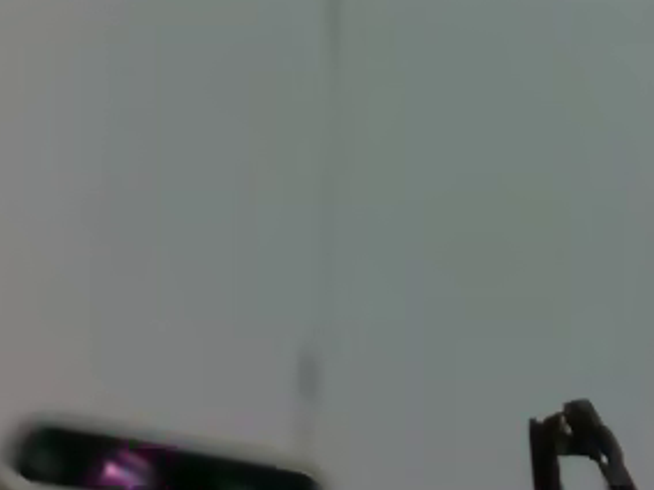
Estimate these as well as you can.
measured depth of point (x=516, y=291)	0.779 m
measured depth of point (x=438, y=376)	0.774 m
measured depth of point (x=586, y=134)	0.786 m
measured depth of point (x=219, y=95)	0.775 m
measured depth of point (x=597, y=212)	0.784 m
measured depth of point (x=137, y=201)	0.770 m
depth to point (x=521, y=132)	0.784 m
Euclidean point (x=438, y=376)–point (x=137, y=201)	0.191 m
